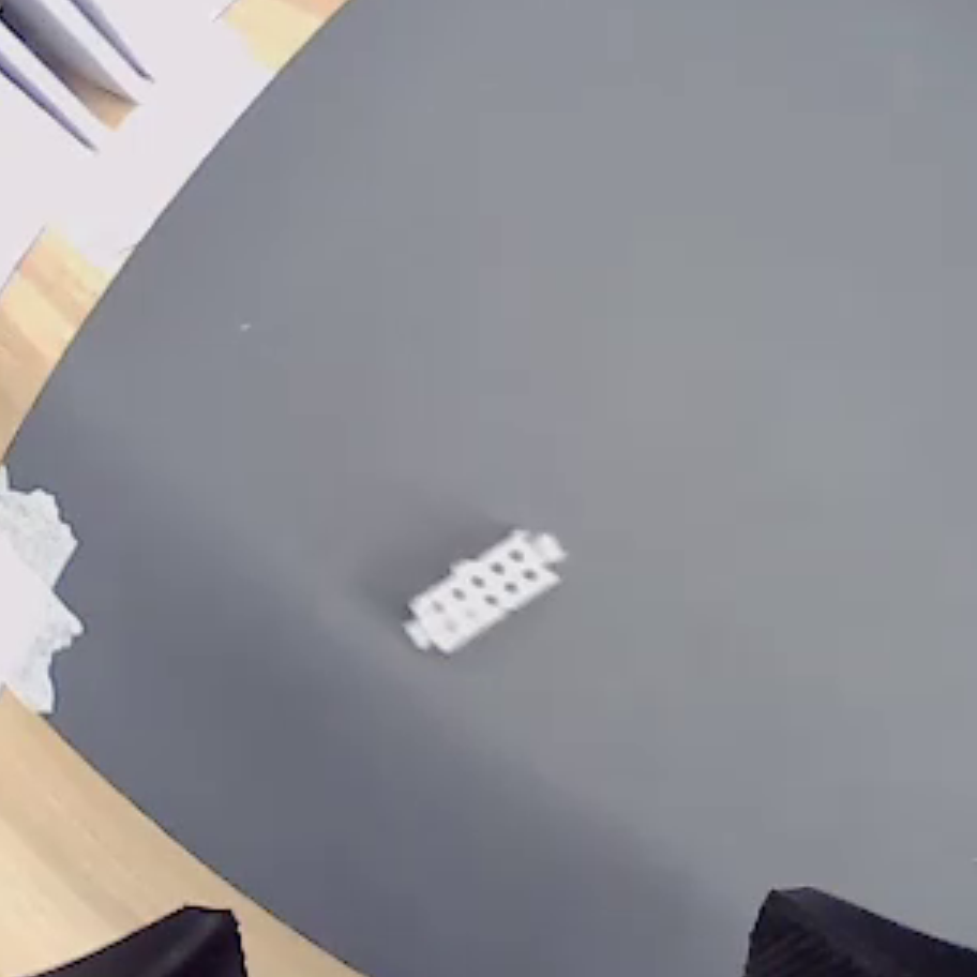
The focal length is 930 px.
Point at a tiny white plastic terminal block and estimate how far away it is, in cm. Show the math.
Pixel: (486, 592)
Edges: (409, 638), (556, 540)
Size in pixels = sqrt((556 - 409)^2 + (638 - 540)^2) = 177 px
Real size ≈ 3.1 cm
Depth = focal length * real size / size in pixels = 930 * 3.1 / 177 = 16.3 cm
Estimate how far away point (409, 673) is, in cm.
17.8
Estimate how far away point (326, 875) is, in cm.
17.4
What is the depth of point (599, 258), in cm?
18.5
